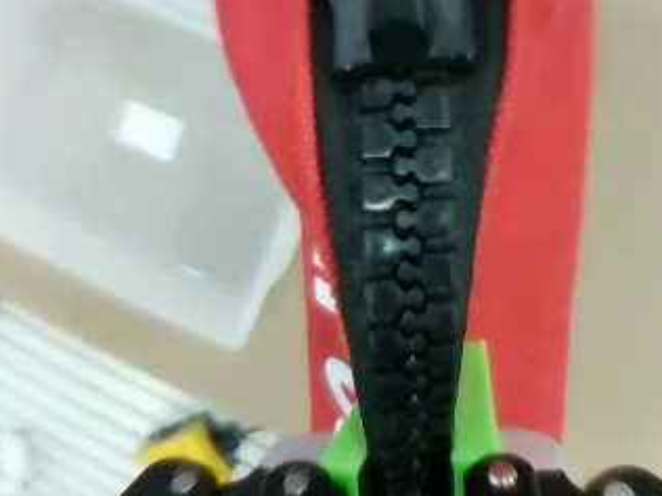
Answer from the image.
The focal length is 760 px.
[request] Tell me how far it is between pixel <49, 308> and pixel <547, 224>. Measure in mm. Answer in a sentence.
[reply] Measured point to point, pixel <49, 308> and pixel <547, 224> are 578 millimetres apart.
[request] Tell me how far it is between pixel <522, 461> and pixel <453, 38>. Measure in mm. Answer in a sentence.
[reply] Measured point to point, pixel <522, 461> and pixel <453, 38> are 64 millimetres apart.
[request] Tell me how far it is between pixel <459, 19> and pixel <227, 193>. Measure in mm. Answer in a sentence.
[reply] Measured point to point, pixel <459, 19> and pixel <227, 193> are 502 millimetres apart.
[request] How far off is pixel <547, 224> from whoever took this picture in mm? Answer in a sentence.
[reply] Looking through the camera, pixel <547, 224> is about 148 millimetres away.
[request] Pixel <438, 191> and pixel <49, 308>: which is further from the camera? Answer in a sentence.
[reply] Between pixel <438, 191> and pixel <49, 308>, the object deeper in the scene is pixel <49, 308>.
